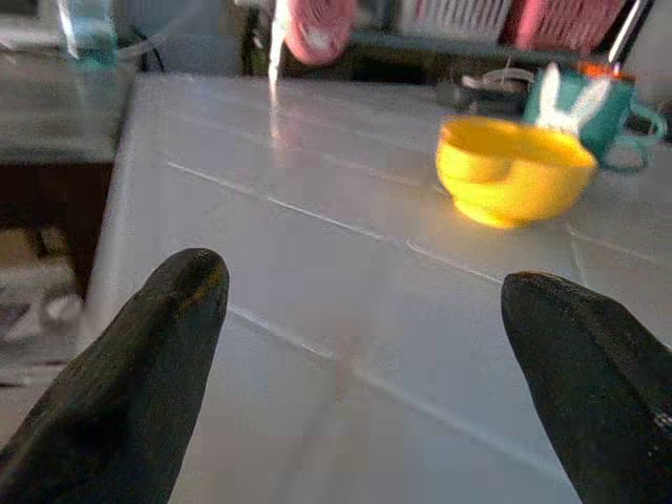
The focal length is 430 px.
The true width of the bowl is 9 cm.
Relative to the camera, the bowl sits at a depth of 26 cm.
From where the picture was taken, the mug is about 33 cm away.
